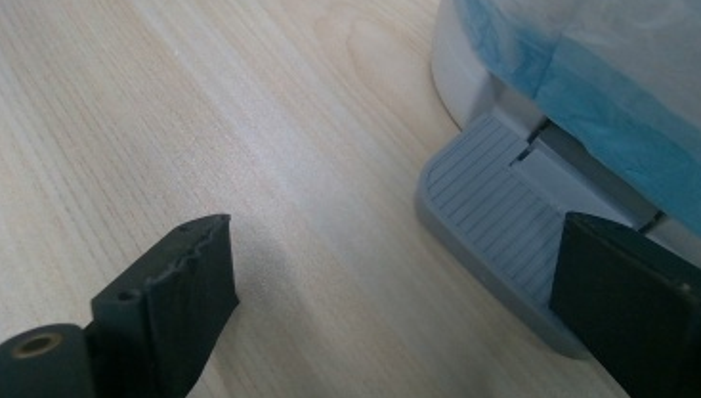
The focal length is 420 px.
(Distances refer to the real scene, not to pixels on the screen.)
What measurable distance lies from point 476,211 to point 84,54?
135 millimetres

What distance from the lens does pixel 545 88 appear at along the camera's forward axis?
98 mm

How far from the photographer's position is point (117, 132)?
123mm

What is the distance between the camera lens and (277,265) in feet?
0.354

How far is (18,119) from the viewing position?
12.2 centimetres

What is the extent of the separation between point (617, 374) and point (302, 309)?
0.067m

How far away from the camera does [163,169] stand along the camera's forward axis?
0.390 feet

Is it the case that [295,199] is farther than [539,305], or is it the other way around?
[295,199]

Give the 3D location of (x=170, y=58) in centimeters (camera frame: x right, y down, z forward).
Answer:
(-6.1, -4.8, 14.2)

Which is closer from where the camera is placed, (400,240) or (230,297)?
(230,297)

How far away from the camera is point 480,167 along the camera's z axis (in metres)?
0.114

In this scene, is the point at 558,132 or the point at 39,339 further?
the point at 558,132

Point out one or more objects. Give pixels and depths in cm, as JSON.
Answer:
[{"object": "grey ribbed pedal", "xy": [495, 226], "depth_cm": 10.8}]

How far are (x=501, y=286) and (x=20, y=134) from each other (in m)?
0.140

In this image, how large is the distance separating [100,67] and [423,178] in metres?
0.110

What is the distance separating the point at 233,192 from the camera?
0.118 meters

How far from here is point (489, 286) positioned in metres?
0.109

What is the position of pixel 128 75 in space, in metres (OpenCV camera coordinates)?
(-0.072, -0.040, 0.136)
